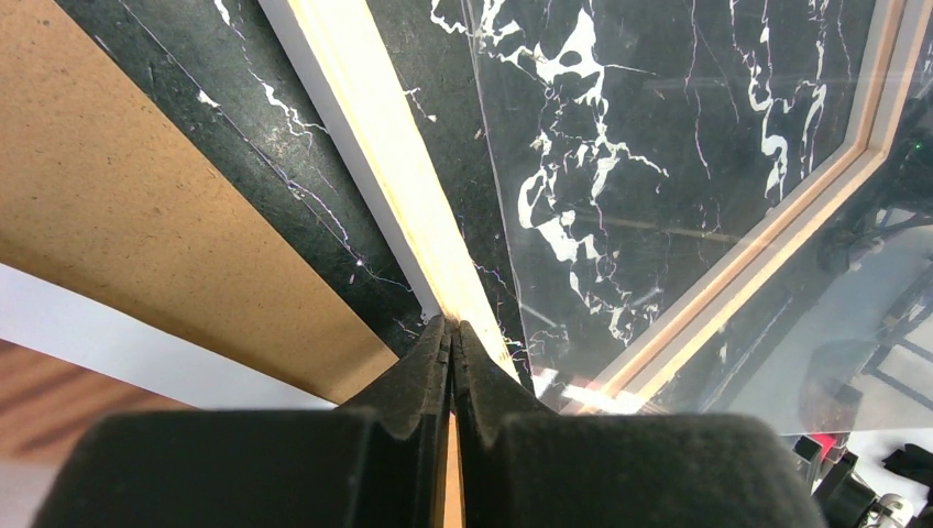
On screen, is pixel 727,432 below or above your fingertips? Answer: Below.
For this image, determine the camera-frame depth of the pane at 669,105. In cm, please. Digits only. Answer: 19.8
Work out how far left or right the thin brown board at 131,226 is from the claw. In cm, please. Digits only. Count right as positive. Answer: -6.8
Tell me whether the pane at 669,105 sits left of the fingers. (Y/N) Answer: N.
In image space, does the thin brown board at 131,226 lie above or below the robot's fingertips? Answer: Above.
